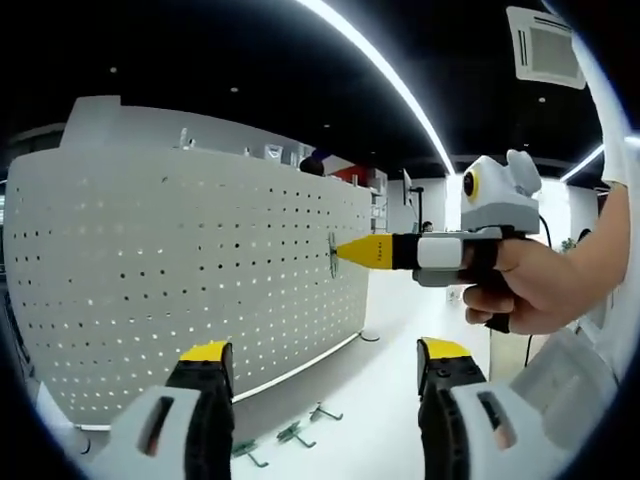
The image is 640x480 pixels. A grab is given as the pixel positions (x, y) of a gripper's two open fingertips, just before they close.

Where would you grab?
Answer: [[307, 407], [345, 419]]

